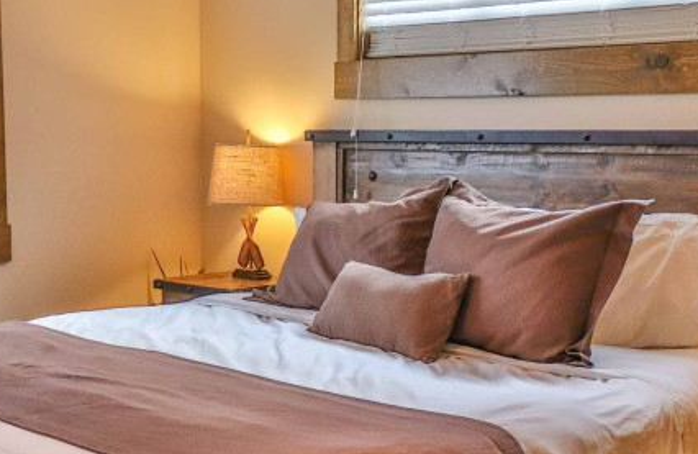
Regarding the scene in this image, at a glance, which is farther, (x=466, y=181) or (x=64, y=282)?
(x=64, y=282)

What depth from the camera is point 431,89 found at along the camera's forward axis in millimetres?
4137

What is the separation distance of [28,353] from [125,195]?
6.08 feet

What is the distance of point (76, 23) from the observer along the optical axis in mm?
4620

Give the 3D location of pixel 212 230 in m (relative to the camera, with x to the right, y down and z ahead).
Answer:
(-0.59, 0.01, 5.09)

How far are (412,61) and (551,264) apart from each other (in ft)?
4.62

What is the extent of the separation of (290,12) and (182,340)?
6.01ft

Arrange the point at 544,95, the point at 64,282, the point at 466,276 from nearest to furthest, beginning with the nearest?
the point at 466,276 → the point at 544,95 → the point at 64,282

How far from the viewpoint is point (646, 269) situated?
3.22 m

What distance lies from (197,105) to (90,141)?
1.86ft

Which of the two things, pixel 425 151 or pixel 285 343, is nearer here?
pixel 285 343

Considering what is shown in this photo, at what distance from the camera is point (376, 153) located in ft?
14.0

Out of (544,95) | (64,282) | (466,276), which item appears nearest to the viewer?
(466,276)

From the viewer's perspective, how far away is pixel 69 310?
15.4 feet

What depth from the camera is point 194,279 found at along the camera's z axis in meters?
4.59

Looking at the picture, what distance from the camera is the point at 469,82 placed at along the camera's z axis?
4018 mm

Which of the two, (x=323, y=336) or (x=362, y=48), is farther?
(x=362, y=48)

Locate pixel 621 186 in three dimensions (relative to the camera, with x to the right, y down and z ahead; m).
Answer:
(0.82, -0.12, 3.54)

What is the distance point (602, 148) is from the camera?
3590mm

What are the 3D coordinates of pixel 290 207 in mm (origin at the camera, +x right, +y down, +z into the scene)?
(-232, -78, 4726)

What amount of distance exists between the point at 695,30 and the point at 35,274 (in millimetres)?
2587

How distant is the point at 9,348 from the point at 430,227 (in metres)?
1.24

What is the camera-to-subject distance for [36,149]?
4521mm
